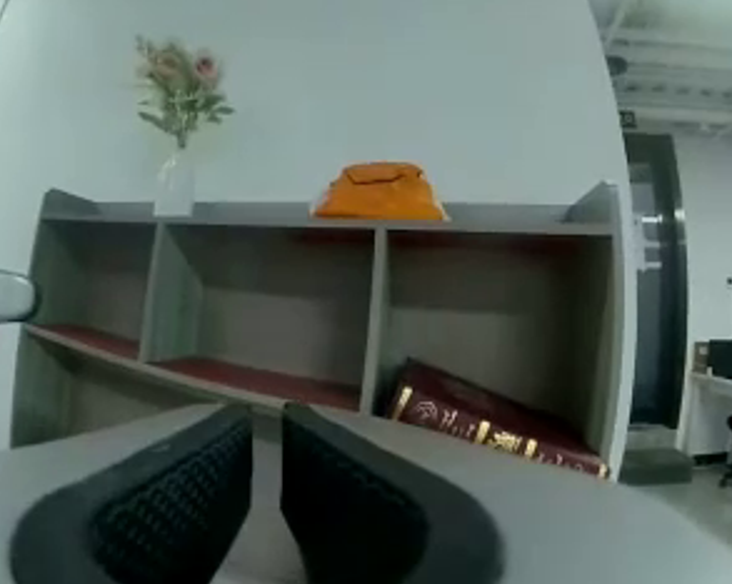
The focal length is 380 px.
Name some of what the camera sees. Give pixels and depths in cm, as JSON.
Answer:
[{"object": "book", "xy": [493, 425], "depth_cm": 37.8}]

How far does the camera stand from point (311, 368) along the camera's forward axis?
56.8 cm

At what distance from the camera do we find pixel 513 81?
0.546m

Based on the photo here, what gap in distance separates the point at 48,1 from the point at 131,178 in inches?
39.75

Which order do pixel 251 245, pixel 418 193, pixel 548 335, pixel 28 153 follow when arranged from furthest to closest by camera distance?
pixel 28 153, pixel 251 245, pixel 548 335, pixel 418 193

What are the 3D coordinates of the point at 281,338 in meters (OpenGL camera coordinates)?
(-0.128, -0.074, -0.578)

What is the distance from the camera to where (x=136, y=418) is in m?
0.613

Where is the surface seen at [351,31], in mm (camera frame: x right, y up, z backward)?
(-7, 468, -589)

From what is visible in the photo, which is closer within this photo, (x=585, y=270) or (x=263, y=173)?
(x=585, y=270)

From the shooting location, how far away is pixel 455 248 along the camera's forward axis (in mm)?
534

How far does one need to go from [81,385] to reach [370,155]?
72.2cm

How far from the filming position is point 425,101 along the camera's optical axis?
56.6 cm

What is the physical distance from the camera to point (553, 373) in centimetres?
51.8

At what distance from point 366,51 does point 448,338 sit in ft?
1.616

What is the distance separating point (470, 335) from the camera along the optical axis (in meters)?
0.538

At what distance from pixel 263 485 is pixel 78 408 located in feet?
1.404

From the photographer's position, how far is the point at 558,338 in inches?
20.46
